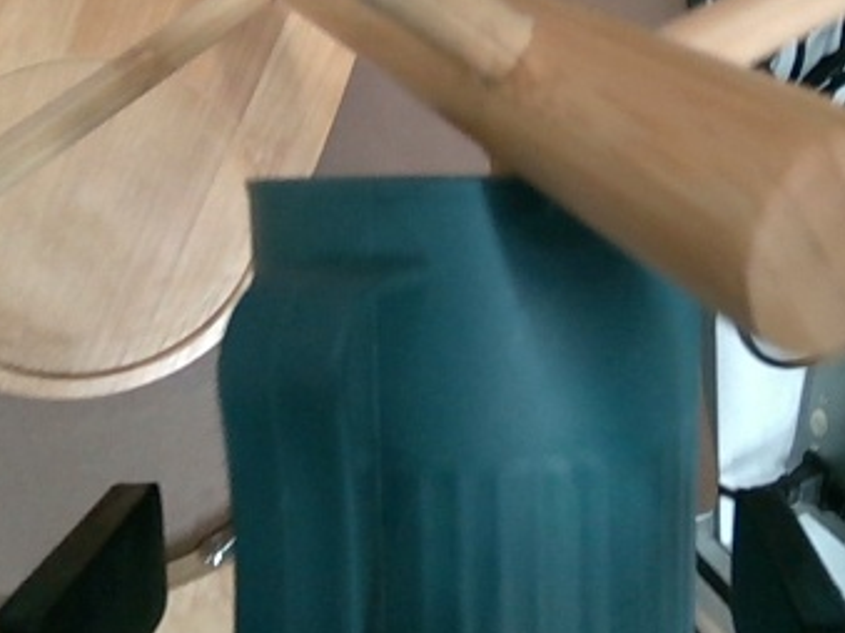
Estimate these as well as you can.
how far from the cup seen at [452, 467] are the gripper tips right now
5 centimeters

